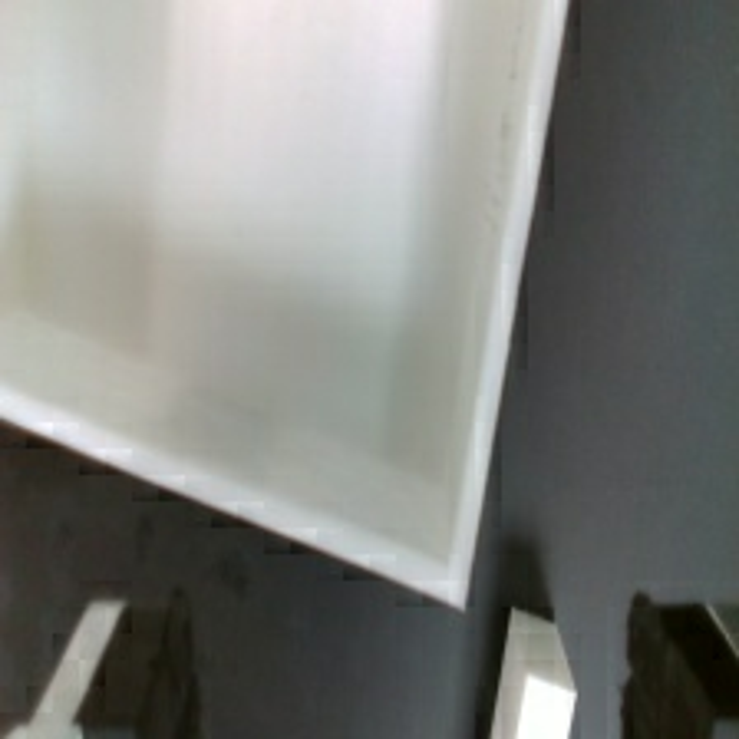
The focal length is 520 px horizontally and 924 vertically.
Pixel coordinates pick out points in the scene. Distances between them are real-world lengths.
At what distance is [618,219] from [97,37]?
187 mm

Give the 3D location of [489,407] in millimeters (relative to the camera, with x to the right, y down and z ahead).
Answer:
(22, 5, 100)

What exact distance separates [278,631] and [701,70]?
22.1 cm

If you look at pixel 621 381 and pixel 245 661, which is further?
pixel 245 661

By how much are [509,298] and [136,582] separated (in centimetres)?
21.1

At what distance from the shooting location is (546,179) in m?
0.208

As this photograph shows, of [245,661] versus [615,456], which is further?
[245,661]

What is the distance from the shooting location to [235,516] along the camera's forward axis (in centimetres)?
23.8

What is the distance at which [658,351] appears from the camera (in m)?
0.216

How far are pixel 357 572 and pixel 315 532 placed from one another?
5.48 inches

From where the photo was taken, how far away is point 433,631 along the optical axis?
9.47 inches

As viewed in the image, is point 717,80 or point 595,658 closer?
point 717,80

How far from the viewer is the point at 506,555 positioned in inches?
9.18

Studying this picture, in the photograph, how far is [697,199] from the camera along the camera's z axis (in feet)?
0.675

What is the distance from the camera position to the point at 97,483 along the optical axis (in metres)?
0.239

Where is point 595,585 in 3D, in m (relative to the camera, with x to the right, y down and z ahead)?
(0.098, 0.056, 0.232)

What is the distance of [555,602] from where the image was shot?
0.235m
